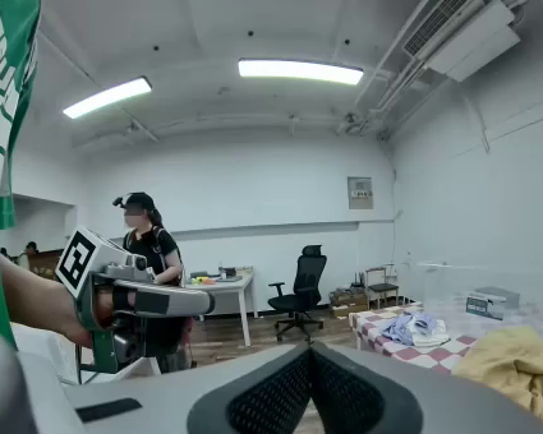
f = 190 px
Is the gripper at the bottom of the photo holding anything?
No, nothing can be seen held between its dark jaws.
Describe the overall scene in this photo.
This is a white-walled room with long ceiling lights, a wooden-looking floor, a white desk and a black office chair. A person in a black cap and dark top stands near the desk, and another person's arm with a device strapped to it reaches in from the left. On the right, a checkered surface has crumpled fabric on it.
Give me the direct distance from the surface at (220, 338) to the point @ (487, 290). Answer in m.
2.63
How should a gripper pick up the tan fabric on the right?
Pinch a raised fold of the fabric and lift it slowly so it doesn't snag or drag other things along.
